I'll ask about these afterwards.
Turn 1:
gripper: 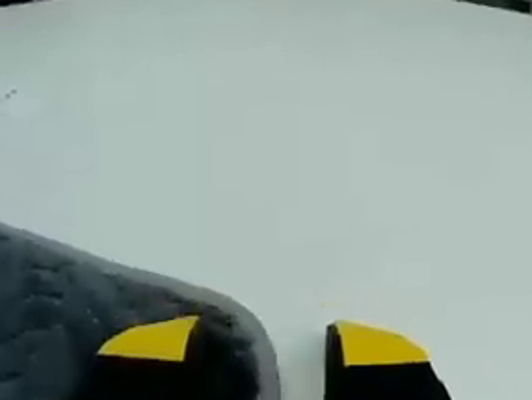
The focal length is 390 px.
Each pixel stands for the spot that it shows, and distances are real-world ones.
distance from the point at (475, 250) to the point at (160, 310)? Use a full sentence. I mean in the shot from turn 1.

The point at (160, 310) lies at a distance from the point at (475, 250) of about 13.2 centimeters.

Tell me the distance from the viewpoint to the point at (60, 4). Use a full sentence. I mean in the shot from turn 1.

Relative to the camera, the point at (60, 4) sits at a depth of 72.9 centimeters.

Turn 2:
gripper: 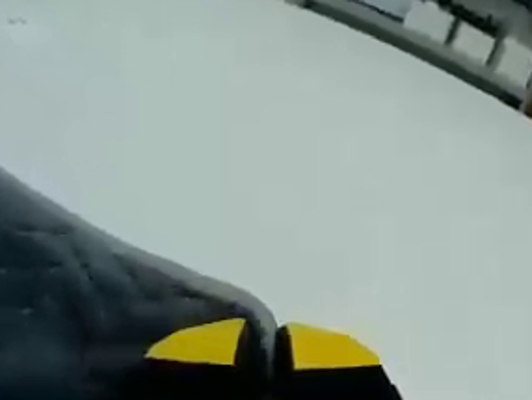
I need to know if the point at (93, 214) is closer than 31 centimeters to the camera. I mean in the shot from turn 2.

yes

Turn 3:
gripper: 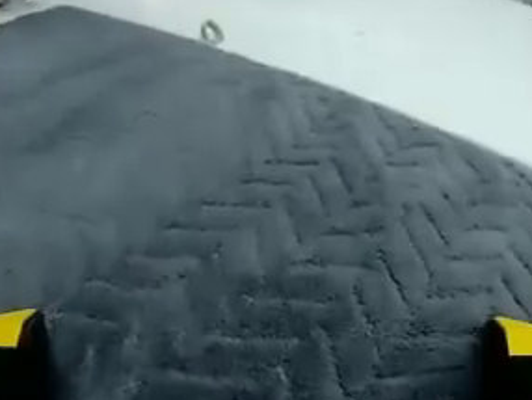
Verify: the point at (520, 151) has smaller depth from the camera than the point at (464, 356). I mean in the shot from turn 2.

no

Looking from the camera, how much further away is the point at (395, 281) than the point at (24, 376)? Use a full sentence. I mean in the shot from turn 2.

The point at (395, 281) is farther from the camera than the point at (24, 376) by 8.9 centimeters.

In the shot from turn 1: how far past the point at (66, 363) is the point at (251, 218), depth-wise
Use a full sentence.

Depth-wise, the point at (251, 218) exceeds the point at (66, 363) by 6.6 centimeters.

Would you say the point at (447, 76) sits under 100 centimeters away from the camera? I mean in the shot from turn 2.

yes

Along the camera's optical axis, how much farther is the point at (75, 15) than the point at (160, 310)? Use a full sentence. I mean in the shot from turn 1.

The depth gap between the point at (160, 310) and the farther point at (75, 15) is 45.2 centimeters.

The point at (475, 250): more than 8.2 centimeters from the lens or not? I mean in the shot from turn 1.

yes

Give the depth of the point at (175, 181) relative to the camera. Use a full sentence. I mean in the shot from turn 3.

The camera sees the point at (175, 181) at a depth of 18.2 centimeters.

